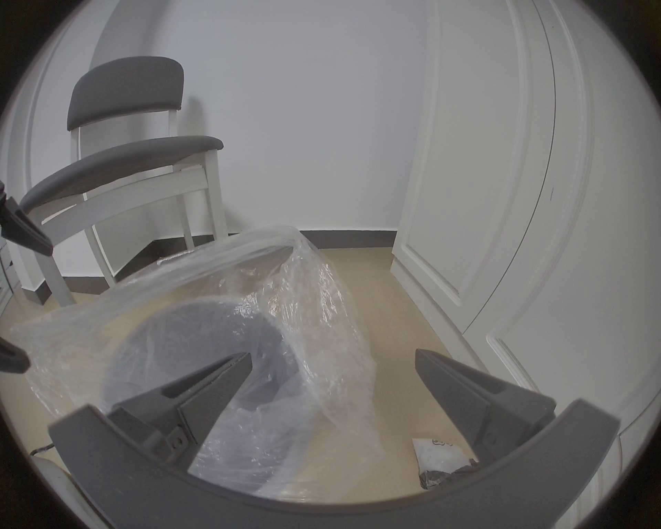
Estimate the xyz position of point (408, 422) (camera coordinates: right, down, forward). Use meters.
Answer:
(0.158, 0.315, 0.267)

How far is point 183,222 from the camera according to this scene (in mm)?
524

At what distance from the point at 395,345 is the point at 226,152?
2.768 feet

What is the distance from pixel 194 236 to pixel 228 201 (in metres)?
0.227

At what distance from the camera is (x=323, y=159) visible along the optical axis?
627 millimetres

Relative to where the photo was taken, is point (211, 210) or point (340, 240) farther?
point (340, 240)

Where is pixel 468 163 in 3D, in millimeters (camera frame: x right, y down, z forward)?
(312, -228, 304)

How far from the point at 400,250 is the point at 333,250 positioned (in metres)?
0.325

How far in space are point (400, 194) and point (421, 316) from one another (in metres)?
0.554

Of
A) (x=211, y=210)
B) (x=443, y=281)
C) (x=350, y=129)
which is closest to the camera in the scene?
(x=211, y=210)

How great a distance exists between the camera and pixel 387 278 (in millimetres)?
685

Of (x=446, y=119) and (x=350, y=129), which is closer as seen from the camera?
(x=446, y=119)

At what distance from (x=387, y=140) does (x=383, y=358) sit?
2.556 feet

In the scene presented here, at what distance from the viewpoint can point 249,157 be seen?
0.562 metres

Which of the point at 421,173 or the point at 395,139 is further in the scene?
the point at 395,139

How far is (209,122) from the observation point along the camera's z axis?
45.4 cm

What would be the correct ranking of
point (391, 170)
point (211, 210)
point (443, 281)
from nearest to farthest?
1. point (211, 210)
2. point (443, 281)
3. point (391, 170)

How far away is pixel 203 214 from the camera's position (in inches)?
24.64

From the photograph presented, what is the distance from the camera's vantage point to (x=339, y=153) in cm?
62.5

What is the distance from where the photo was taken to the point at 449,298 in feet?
1.303

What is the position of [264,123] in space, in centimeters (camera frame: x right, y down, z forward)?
(-23.5, -50.4, 50.8)

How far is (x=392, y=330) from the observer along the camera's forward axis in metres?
0.473

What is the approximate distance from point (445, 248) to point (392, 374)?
337 millimetres
